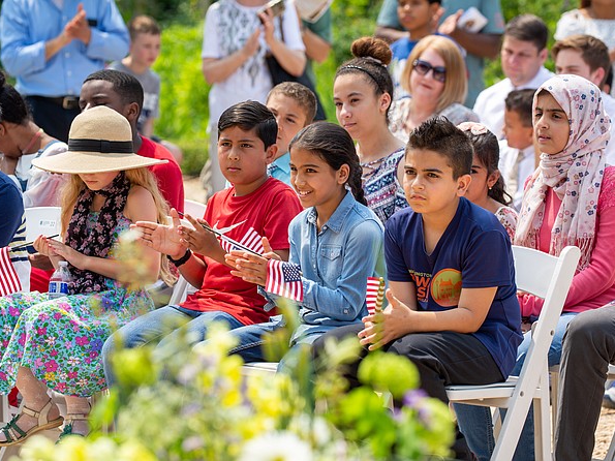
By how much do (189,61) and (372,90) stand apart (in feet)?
60.9

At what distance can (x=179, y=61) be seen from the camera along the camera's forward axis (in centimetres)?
2878

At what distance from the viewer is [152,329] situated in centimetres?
819

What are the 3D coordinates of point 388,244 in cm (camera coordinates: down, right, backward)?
(5, 29, -769)

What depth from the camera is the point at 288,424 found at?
11.2 ft

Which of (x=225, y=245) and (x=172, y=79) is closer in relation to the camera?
(x=225, y=245)

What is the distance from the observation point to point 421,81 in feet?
40.4

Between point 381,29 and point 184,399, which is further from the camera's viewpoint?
point 381,29

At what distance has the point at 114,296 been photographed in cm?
875

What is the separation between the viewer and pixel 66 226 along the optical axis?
29.9 ft

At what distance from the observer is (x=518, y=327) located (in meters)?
7.51

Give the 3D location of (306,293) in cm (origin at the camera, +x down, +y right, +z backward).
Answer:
(22, 0, -773)

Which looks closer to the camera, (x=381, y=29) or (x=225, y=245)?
(x=225, y=245)

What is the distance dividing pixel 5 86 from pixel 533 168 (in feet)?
9.97

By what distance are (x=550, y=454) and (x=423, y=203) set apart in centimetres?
100

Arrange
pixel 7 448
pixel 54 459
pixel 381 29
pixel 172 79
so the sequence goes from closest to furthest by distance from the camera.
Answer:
pixel 54 459 → pixel 7 448 → pixel 381 29 → pixel 172 79

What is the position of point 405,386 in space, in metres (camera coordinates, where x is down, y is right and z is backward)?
(0.24, 0.15, -3.26)

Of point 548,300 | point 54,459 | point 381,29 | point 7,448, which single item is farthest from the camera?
point 381,29

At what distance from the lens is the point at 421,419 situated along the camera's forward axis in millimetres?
3409

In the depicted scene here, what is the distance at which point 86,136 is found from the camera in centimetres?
892

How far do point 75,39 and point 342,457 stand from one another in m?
12.5

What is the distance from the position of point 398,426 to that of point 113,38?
41.2ft

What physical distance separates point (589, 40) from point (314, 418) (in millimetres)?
9173
